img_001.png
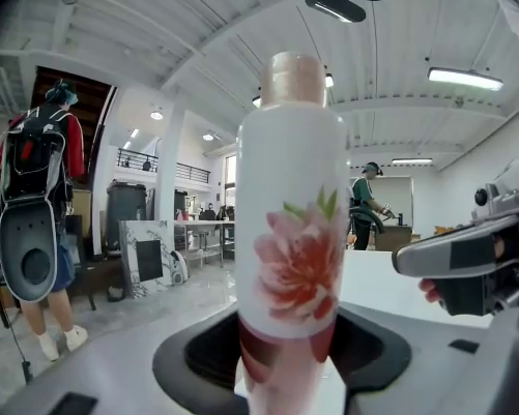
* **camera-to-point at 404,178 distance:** 4.39 m
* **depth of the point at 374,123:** 2.73 m
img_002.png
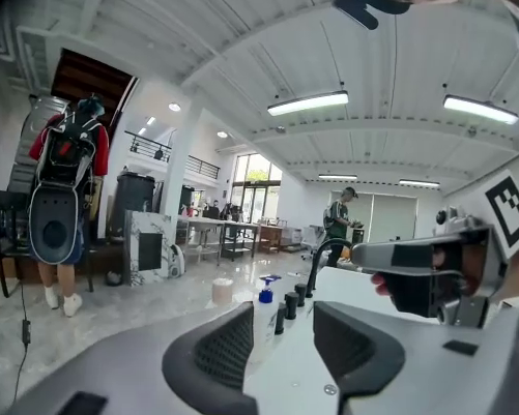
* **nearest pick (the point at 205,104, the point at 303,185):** The point at 205,104
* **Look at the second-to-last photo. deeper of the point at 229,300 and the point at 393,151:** The point at 393,151
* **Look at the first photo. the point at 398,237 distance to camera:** 1.53 m
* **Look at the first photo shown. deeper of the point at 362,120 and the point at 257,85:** The point at 362,120
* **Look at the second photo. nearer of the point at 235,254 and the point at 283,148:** The point at 235,254
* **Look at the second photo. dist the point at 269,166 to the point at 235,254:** 3.38 m
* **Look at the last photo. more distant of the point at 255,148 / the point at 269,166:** The point at 269,166
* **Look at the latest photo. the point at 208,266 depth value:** 2.69 m
